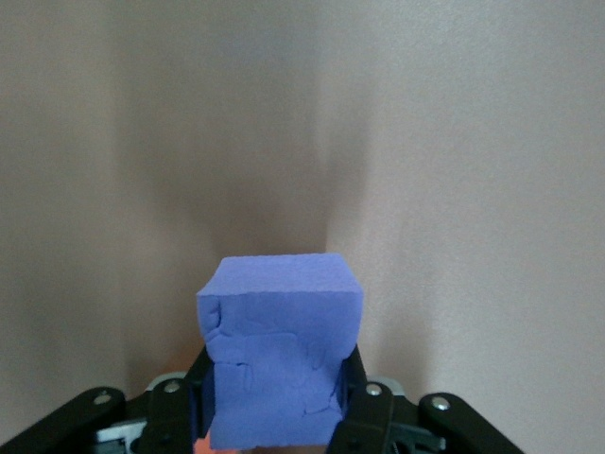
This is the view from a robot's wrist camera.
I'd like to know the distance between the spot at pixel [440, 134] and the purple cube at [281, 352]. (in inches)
5.7
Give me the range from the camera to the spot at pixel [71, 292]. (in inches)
9.4
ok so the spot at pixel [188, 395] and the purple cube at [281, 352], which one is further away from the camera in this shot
purple cube at [281, 352]
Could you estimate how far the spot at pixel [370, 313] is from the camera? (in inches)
8.9
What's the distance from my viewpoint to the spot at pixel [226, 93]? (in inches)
8.1
